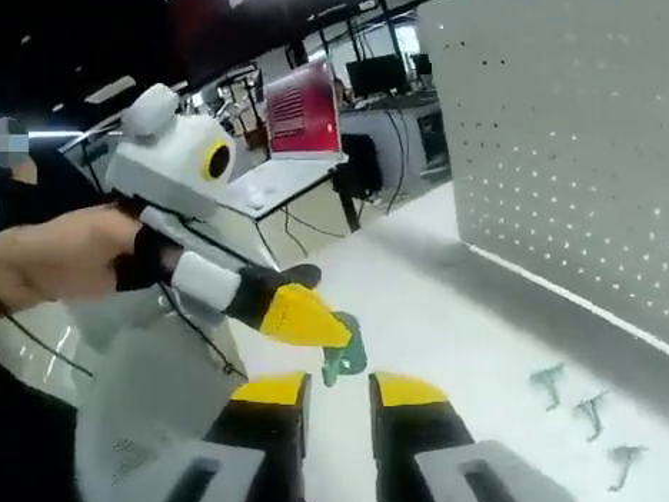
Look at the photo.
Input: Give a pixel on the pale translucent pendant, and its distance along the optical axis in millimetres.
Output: I'd need a view that shows the pale translucent pendant, and this one doesn't.
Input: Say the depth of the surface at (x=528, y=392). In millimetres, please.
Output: 235mm
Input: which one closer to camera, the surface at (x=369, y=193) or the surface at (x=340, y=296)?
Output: the surface at (x=340, y=296)
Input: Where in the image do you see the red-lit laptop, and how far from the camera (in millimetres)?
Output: (x=303, y=109), 701mm
